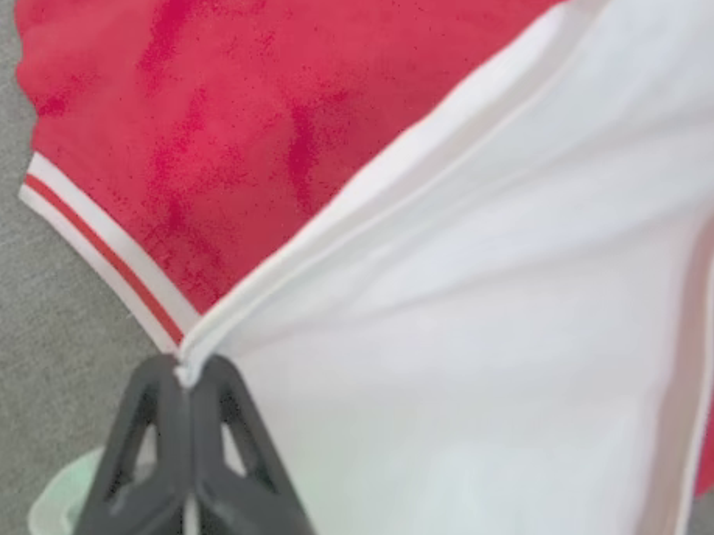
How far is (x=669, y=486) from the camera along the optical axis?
0.696ft

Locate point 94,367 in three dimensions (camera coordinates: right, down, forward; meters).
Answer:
(-0.081, 0.031, 0.227)

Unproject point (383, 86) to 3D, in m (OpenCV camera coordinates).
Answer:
(0.008, -0.057, 0.244)

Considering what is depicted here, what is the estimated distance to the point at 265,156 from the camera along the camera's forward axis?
239 millimetres

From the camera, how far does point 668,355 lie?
0.703ft

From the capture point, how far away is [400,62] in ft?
0.81

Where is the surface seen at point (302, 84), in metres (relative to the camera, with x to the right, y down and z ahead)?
(-0.017, -0.059, 0.245)

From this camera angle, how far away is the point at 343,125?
24.2 cm

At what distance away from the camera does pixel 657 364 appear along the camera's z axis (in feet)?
0.69

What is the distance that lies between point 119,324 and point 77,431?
0.04 meters

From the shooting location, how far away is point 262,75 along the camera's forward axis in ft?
0.80

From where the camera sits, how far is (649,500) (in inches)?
8.25

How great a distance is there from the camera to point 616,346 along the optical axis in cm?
20.4
